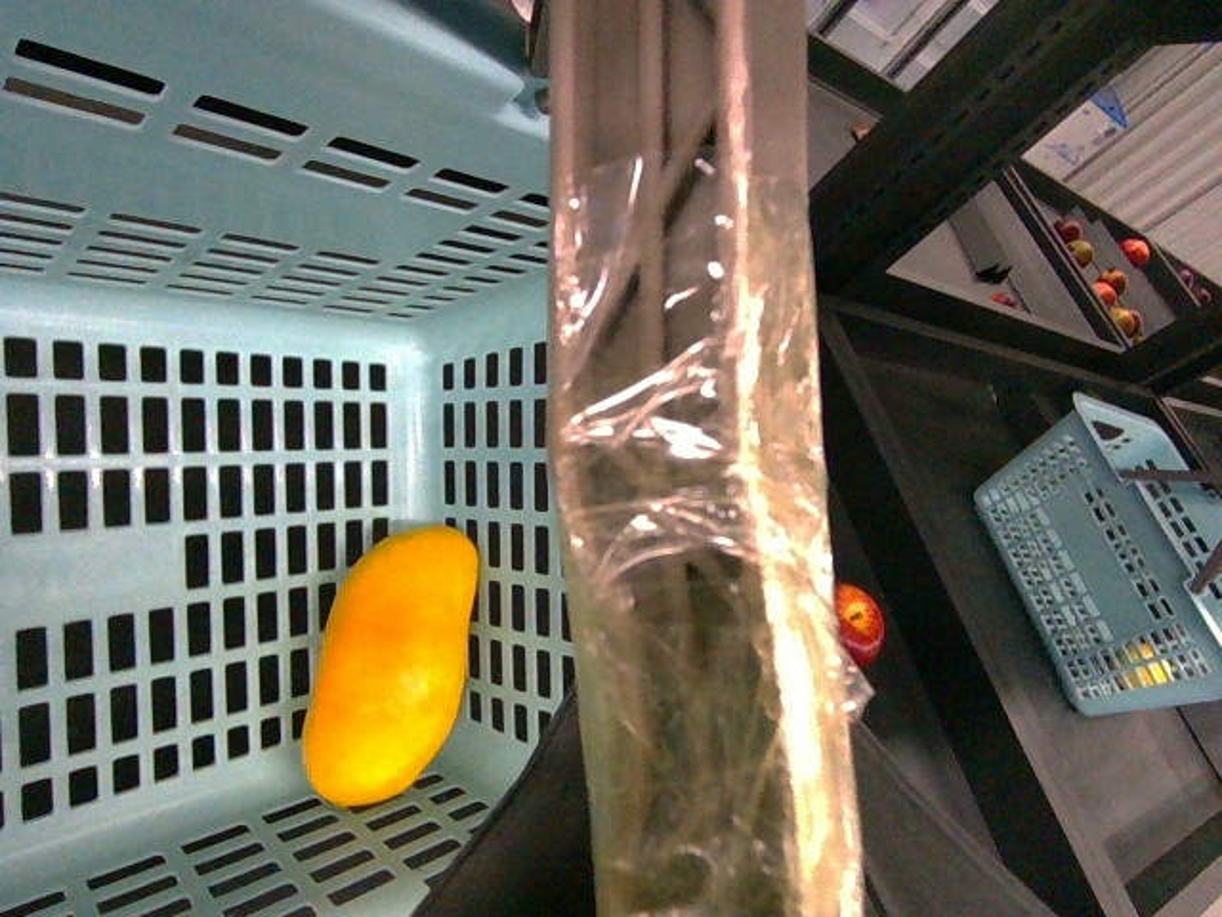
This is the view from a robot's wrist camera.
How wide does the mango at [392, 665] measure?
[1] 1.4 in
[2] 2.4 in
2

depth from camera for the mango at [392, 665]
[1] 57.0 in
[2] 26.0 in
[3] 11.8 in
3

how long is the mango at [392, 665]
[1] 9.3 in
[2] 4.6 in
2

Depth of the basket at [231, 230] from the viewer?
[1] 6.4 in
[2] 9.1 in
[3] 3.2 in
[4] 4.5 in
2

